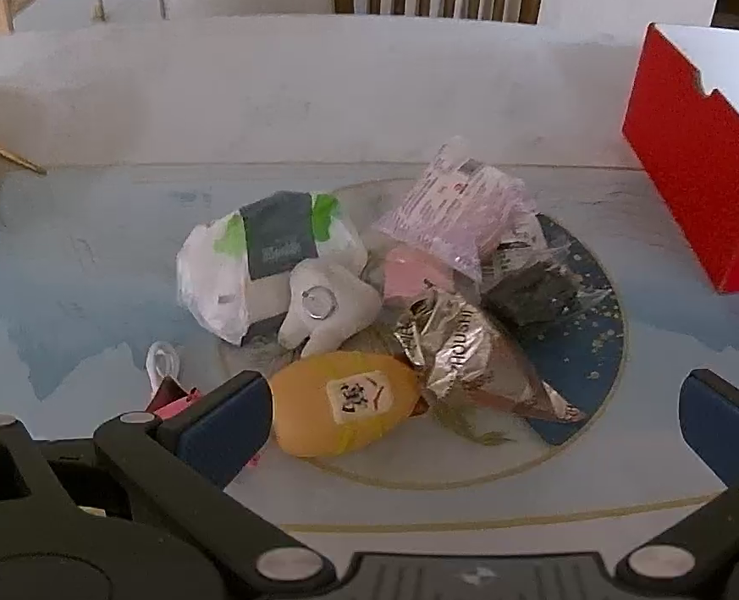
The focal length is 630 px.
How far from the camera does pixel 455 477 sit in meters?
0.309

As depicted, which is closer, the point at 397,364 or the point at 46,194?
the point at 397,364

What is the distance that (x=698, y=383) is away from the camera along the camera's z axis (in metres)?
0.120

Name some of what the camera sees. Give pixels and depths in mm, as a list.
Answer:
- table [61,255]: 424 mm
- yellow plush [349,403]: 288 mm

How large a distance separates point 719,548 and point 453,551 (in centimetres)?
23.8

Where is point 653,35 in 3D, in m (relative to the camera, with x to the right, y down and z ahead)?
(0.226, -0.213, 0.441)

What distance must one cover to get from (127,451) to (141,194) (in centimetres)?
41.9

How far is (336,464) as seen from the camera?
316 millimetres

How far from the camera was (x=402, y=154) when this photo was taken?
1.645 ft

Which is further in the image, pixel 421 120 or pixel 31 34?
pixel 31 34

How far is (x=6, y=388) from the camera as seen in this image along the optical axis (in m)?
0.345

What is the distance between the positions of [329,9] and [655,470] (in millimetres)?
1276

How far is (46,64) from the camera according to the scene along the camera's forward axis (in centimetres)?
64.2

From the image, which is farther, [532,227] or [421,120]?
[421,120]

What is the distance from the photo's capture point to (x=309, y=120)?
1.771ft

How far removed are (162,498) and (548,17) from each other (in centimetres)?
145.0

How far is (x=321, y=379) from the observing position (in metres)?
0.294

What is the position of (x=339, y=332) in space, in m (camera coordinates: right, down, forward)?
(-0.017, 0.018, 0.356)
